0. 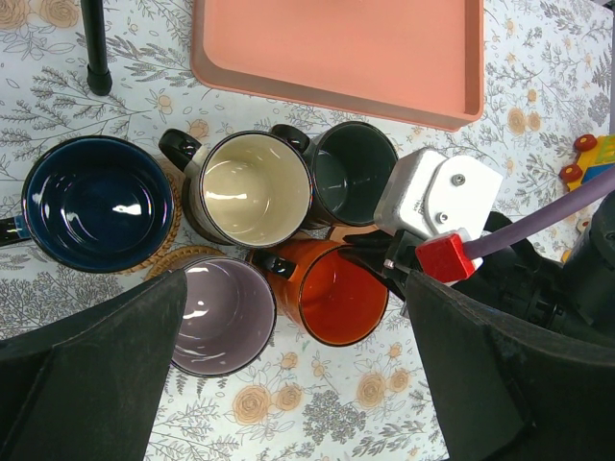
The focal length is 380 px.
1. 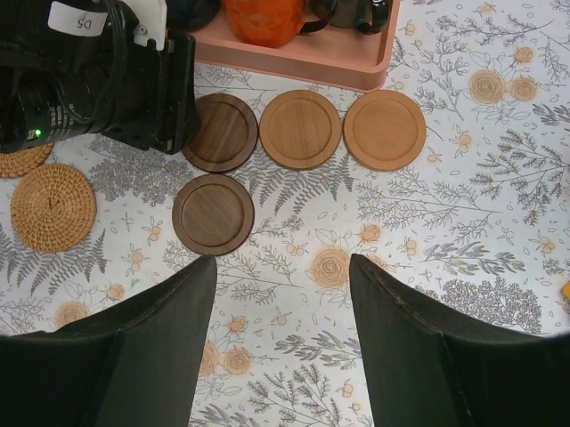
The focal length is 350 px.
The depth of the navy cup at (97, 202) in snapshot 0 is 31 cm.
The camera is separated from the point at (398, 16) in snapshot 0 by 44 cm.
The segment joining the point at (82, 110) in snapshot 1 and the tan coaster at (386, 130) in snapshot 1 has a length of 29 cm.
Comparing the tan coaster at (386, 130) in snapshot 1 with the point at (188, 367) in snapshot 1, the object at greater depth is the tan coaster at (386, 130) in snapshot 1.
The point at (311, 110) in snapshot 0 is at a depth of 41 cm.
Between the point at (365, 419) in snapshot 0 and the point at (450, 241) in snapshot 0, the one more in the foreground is the point at (450, 241) in snapshot 0.
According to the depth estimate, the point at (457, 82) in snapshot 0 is 47 cm from the camera.
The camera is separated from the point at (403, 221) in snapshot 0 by 17 cm.
